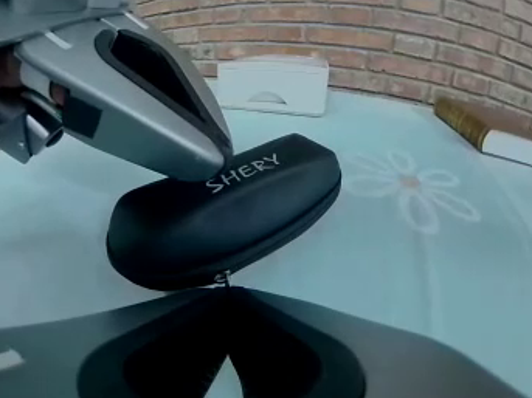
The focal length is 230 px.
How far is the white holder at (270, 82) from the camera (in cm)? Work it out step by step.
Physical span: about 20.6 cm
Edges: (216, 78), (328, 88)
Span in the image = sqrt((328 - 216)^2 + (88 - 78)^2) = 112 px
Depth = focal length * physical span / span in the image = 230 * 20.6 / 112 = 42.3 cm
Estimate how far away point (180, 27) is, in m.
0.765
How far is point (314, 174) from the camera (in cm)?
14.1
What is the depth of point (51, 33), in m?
0.080
